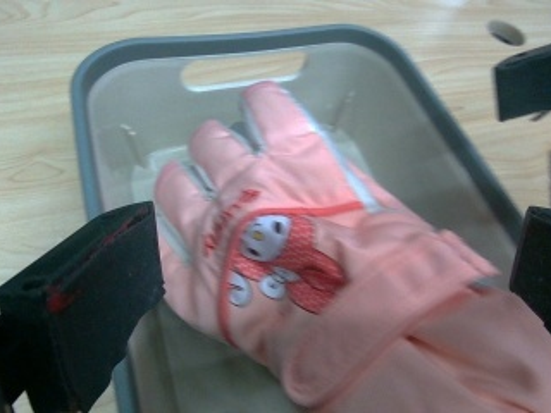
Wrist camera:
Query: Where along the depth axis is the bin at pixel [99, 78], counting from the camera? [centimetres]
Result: About 20.3 centimetres.
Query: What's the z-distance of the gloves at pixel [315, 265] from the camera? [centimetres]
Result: About 13.9 centimetres.
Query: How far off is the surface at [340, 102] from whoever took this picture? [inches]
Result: About 11.4 inches.
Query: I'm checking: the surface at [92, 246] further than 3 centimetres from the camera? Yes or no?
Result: Yes.
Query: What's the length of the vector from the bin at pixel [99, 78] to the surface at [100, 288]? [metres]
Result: About 0.167 metres.
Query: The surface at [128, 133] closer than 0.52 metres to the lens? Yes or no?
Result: Yes.
